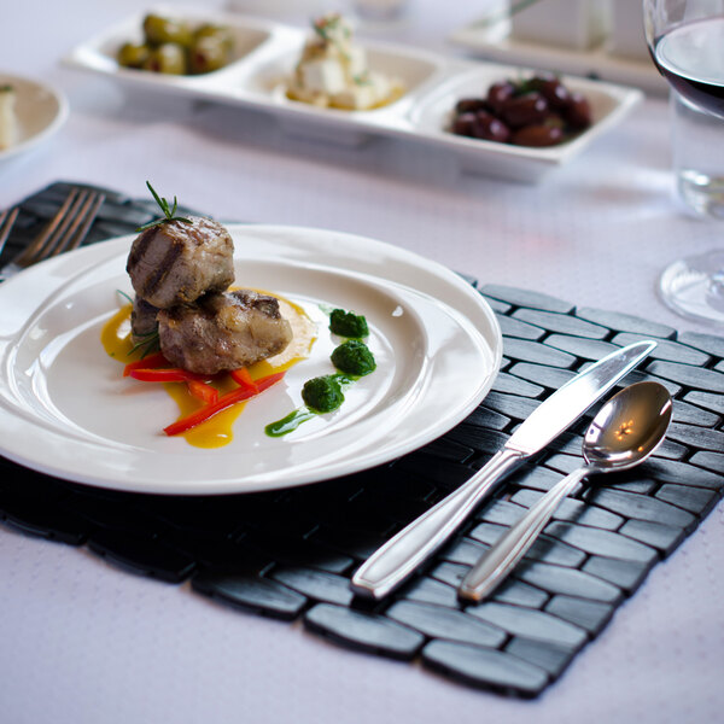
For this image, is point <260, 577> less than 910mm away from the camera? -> yes
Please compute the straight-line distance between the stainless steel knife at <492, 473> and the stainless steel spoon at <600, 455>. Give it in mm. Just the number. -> 56
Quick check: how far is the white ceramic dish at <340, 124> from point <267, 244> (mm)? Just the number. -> 198
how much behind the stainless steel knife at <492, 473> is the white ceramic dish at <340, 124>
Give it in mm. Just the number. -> 324
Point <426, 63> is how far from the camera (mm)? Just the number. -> 1036
